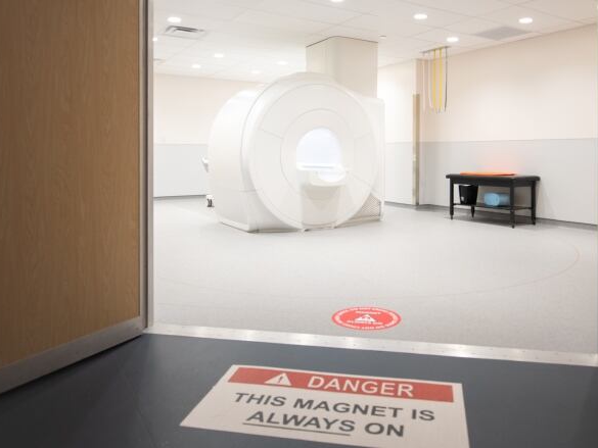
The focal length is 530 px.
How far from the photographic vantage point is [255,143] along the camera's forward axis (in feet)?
19.8

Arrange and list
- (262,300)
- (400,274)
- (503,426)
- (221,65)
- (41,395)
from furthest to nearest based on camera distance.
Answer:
(221,65)
(400,274)
(262,300)
(41,395)
(503,426)

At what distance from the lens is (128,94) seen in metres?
2.52

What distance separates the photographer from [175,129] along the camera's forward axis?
1104cm

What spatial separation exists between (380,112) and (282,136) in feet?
5.83

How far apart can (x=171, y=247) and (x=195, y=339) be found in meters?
3.07

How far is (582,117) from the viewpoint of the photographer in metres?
6.59

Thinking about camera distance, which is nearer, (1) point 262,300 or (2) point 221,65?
(1) point 262,300

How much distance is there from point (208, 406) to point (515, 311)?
1999 millimetres

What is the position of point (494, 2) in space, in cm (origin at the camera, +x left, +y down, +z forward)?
(-212, -241, 559)

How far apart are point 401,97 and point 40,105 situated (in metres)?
7.81

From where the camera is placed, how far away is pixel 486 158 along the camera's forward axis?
25.8 feet

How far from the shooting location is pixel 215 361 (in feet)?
7.51

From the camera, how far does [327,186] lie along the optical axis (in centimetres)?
649

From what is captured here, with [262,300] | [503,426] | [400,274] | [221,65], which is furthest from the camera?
[221,65]

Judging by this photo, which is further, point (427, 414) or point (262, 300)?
point (262, 300)

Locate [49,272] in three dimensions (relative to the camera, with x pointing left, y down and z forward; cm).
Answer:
(99, 20, 217)

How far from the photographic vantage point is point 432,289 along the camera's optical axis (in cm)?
363

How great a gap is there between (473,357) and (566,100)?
18.8ft

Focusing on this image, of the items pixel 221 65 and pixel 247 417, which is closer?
pixel 247 417

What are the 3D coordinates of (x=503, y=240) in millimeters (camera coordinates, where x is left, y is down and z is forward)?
(-2299, 184, 5772)

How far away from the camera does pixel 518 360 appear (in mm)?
2217

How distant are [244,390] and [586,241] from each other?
505cm
